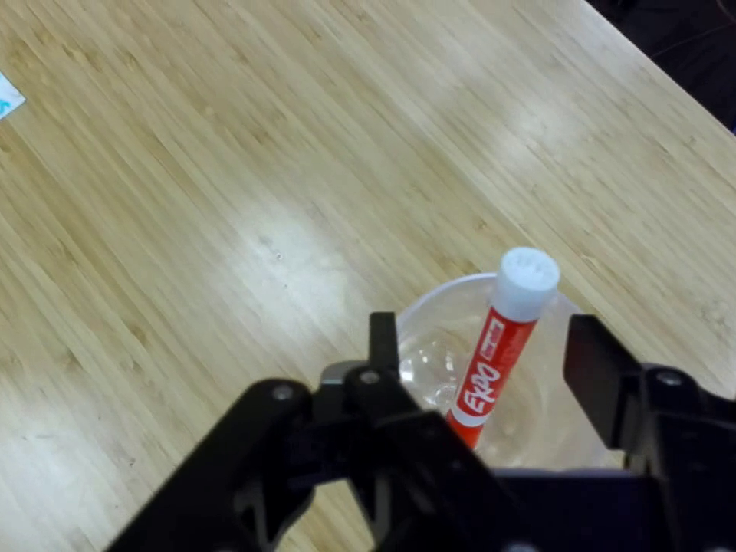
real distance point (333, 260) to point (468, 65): 157 millimeters
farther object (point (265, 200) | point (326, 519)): point (265, 200)
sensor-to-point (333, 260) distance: 330 millimeters
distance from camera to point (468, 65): 364 millimeters
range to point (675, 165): 350 millimeters
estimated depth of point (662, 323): 323 millimeters
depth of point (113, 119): 350 millimeters
